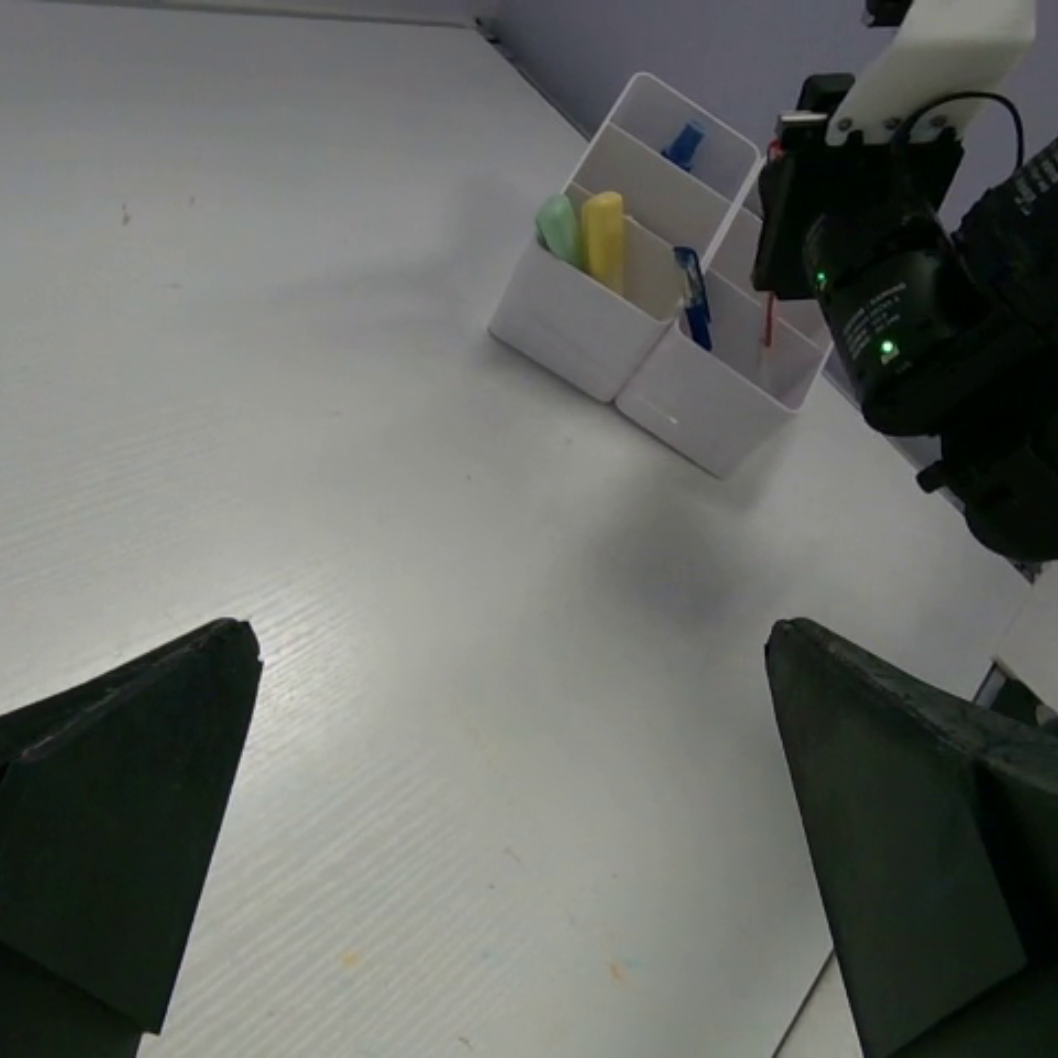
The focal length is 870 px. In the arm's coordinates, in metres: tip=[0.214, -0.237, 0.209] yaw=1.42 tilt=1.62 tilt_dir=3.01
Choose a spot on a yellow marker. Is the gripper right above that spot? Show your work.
Yellow marker: pixel (605, 210)
Where the gripper would land: (267, 955)
Gap right in the picture: about 0.083 m
Gap up in the picture: about 0.366 m
Picture right, in the arm's axes = (cos(yaw), sin(yaw)) = (cos(1.42), sin(1.42)) = (0.150, 0.989)
Picture up, in the arm's axes = (-sin(yaw), cos(yaw)) = (-0.989, 0.150)
Move = gap right * picture right + gap up * picture up = 0.083 * (0.150, 0.989) + 0.366 * (-0.989, 0.150) = (-0.350, 0.137) m
Target = tip + move = (0.214, -0.237) + (-0.350, 0.137) = (-0.136, -0.100) m
Length of the move = sqrt((-0.350)^2 + 0.137^2) = 0.376 m
Lined up (within 0.02 m)? 0.376 >= 0.02, so no
